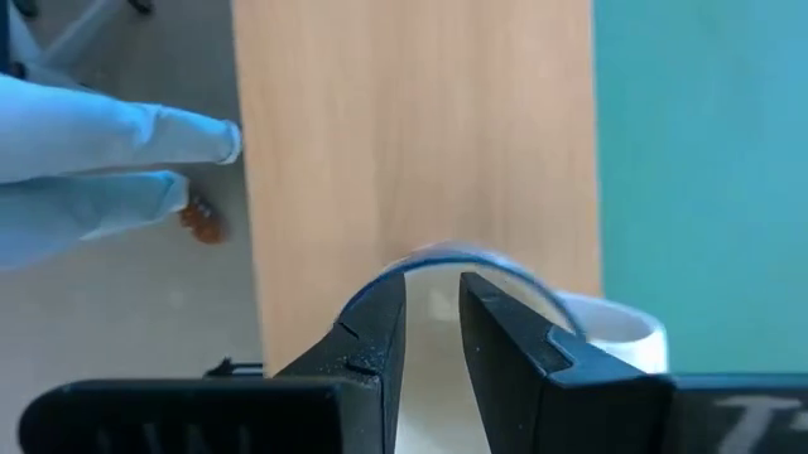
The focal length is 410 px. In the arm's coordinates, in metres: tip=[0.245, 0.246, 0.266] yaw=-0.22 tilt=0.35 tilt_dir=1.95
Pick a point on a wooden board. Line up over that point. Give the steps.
Wooden board: at (419, 124)
Where the gripper would land: (465, 245)
Error right in the image ≈ -0.025 m
Error up in the image ≈ 0.067 m
Image right, in the arm's axes = (cos(yaw), sin(yaw)) = (cos(-0.22), sin(-0.22)) = (0.976, -0.218)
Image up, in the arm's axes = (-sin(yaw), cos(yaw)) = (0.218, 0.976)
Move = error right × image right + error up × image up = -0.025 × (0.976, -0.218) + 0.067 × (0.218, 0.976) = (-0.010, 0.071) m
Target = tip + move = (0.245, 0.246) + (-0.010, 0.071) = (0.235, 0.317) m
Distance to move = √((-0.010)² + 0.071²) = 0.072 m
Lined up already (within 0.02 m)? 0.072 ≥ 0.02, so no
